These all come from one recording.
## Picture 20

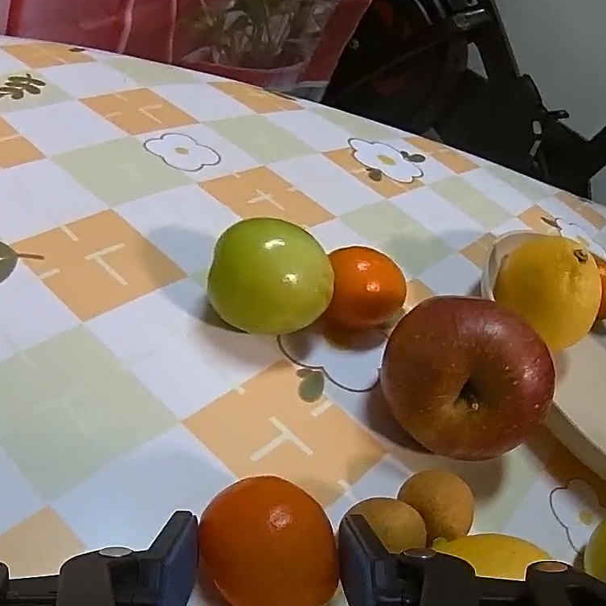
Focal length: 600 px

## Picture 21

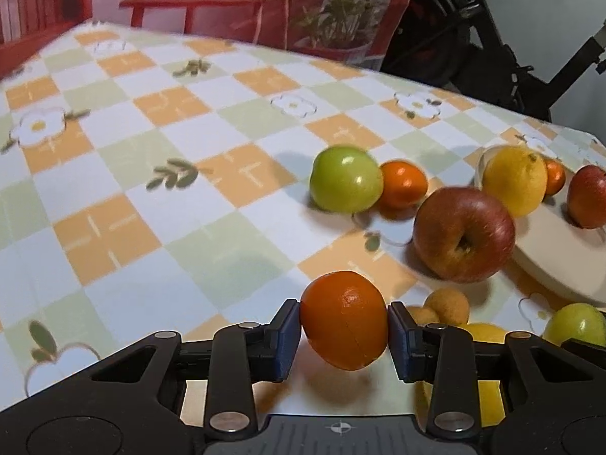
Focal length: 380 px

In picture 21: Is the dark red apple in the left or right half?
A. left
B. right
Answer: B.
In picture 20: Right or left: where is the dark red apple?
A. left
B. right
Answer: B.
